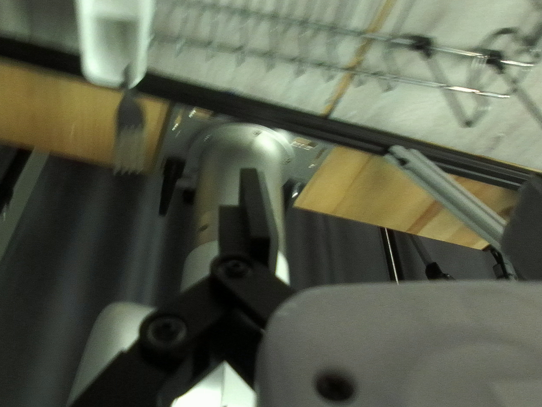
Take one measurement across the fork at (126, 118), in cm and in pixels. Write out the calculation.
True size ≈ 3.3 cm
Opposite edges: (115, 117), (145, 120)
Apparent size = √((145 − 115)² + (120 − 117)²) = 30 px
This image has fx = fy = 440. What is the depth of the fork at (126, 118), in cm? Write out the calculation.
Distance = focal length × true size / apparent size = 440 × 3.3 / 30 = 48.4 cm
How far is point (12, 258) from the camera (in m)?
0.673
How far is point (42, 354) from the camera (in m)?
0.602
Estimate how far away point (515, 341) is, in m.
0.070
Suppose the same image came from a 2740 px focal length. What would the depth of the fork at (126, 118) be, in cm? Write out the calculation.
Distance = focal length × true size / apparent size = 2740 × 3.3 / 30 = 301.4 cm
